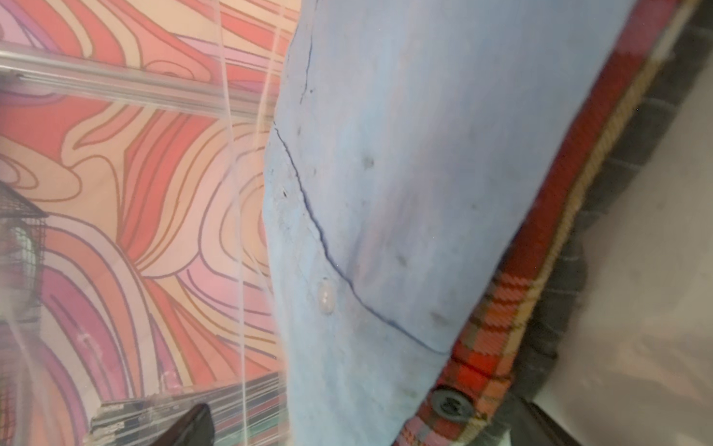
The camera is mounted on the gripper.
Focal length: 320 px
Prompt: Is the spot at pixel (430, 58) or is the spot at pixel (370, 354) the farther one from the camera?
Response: spot at pixel (370, 354)

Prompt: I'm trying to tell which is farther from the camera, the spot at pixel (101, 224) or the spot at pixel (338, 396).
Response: spot at pixel (101, 224)

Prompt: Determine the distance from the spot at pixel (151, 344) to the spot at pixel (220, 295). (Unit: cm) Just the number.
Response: 10.1

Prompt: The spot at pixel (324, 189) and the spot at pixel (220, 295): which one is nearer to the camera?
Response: spot at pixel (324, 189)

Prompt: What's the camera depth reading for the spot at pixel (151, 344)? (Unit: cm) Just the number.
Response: 44.4

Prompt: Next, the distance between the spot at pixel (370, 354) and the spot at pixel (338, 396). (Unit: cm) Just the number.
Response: 3.1

